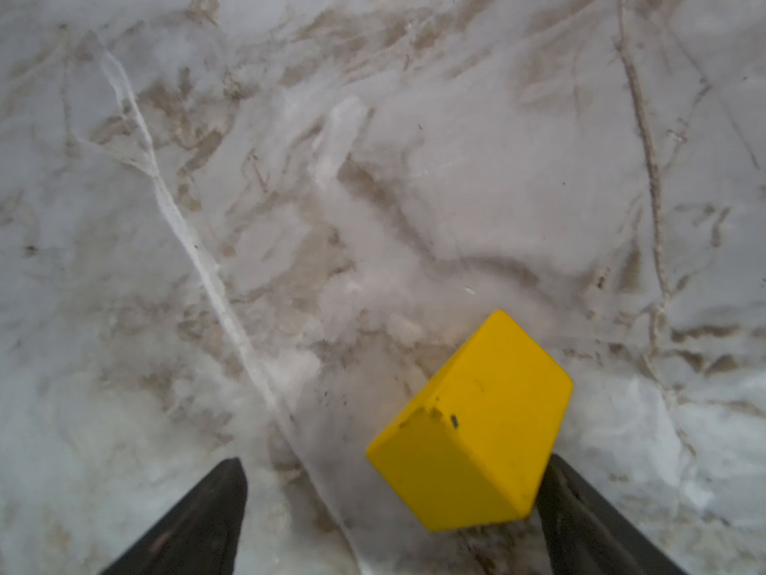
### Compared with the jaws, is the yellow block located at (476, 429) on the left or the right?
Right for the yellow block located at (476, 429).

